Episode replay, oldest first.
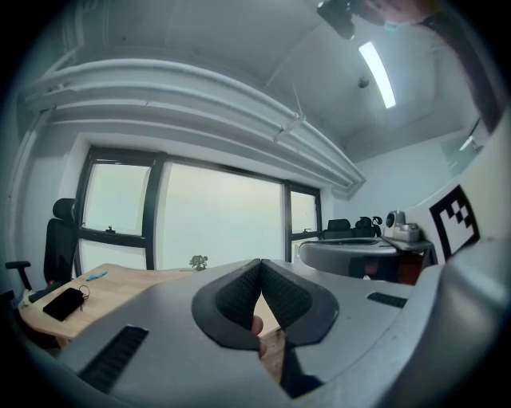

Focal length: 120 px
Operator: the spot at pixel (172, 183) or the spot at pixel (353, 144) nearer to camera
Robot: The spot at pixel (172, 183).
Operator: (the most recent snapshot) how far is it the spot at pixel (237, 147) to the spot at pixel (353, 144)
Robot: 3.10 m.
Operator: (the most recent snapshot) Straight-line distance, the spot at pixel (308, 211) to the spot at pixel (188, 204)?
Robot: 1.91 m.
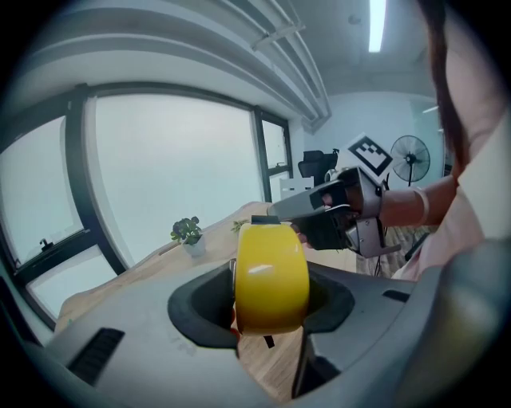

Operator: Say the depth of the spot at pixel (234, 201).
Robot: 1.31 m.
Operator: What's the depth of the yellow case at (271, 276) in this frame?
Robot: 0.06 m.
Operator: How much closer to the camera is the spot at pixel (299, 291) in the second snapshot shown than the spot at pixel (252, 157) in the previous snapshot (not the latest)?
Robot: 1.19 m.
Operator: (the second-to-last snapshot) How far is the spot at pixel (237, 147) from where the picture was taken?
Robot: 1.17 m.
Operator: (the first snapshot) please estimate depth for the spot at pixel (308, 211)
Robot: 2.10 m.
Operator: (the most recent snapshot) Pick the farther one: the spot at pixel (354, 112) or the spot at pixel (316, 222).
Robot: The spot at pixel (354, 112).
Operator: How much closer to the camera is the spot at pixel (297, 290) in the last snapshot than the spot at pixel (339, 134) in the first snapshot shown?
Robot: 2.38 m.
